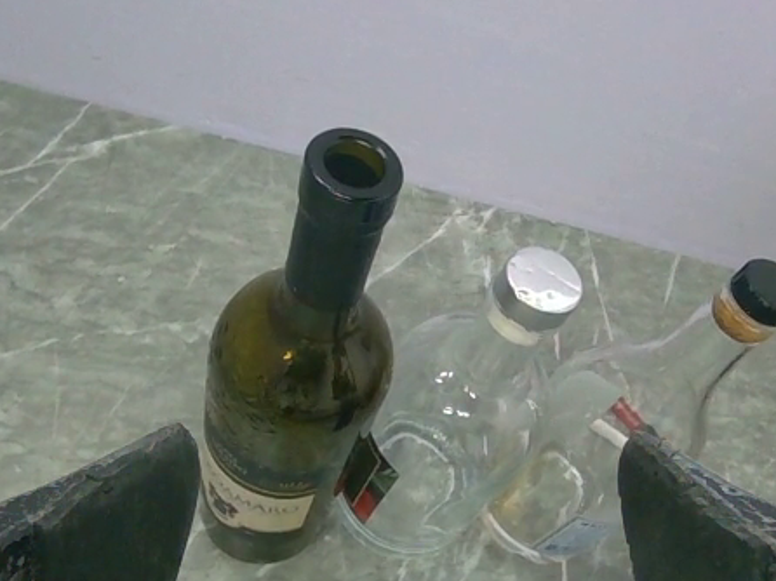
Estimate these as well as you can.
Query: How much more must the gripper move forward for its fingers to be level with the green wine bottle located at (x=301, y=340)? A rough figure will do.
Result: 10 centimeters
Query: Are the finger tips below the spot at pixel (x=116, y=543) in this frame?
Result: no
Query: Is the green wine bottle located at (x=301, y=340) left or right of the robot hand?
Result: left
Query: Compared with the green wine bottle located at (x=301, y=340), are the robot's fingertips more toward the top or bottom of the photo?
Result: bottom
